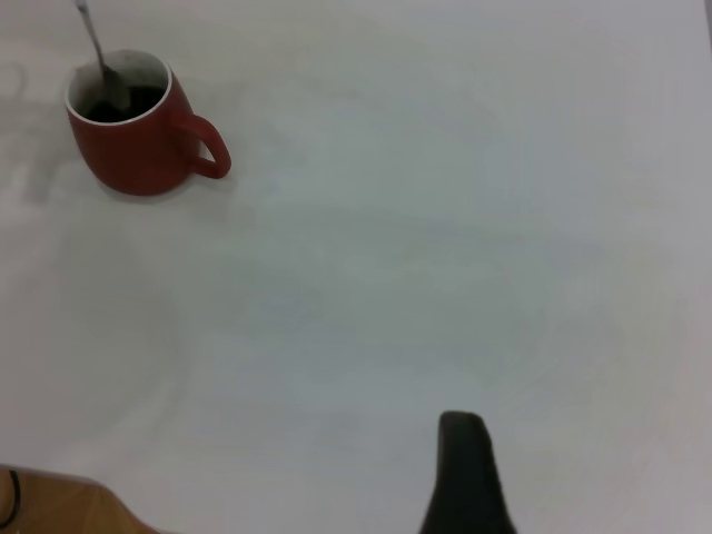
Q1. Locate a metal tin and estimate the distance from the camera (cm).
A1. I don't see the metal tin anywhere in the frame.

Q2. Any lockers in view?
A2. No.

Q3. Tell me the distance from the viewpoint to the spot at pixel <188, 162>. Reply in plain English.
A3. Looking through the camera, the spot at pixel <188, 162> is about 55.7 cm away.

Q4. Report the depth value at the cup. Reply in plain English.
A4. The camera depth at the cup is 49.3 cm.

